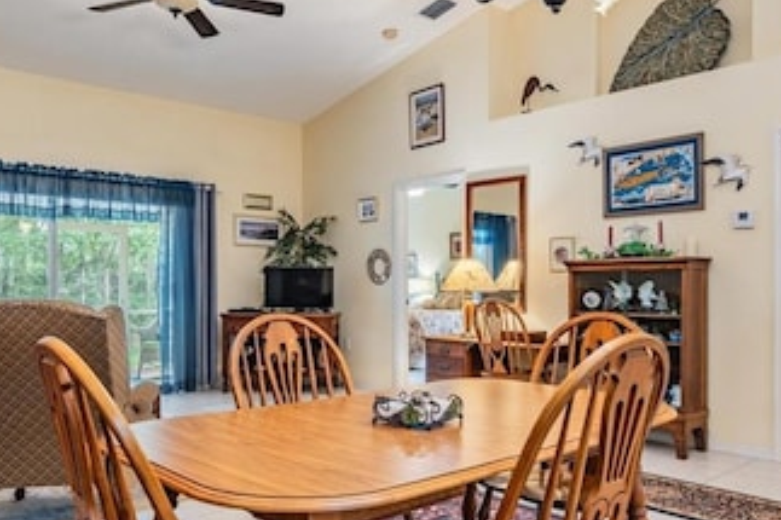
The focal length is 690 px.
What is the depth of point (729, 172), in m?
4.250
